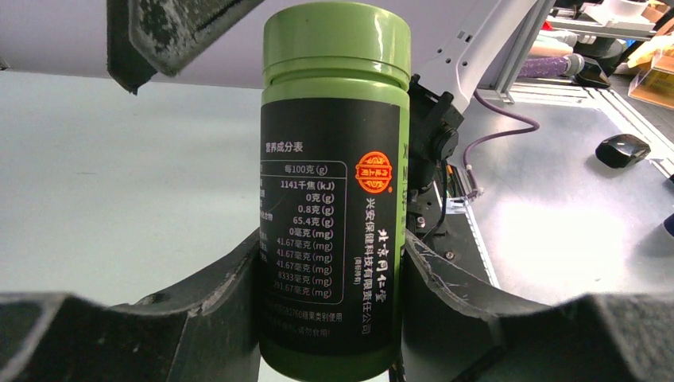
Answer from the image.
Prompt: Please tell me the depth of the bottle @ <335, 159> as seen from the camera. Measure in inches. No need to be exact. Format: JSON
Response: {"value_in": 4}

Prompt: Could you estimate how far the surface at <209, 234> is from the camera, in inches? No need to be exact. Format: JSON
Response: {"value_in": 16}

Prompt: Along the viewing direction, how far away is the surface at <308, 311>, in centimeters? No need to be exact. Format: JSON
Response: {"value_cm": 10}

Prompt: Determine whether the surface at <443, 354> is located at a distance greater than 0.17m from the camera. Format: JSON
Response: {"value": false}

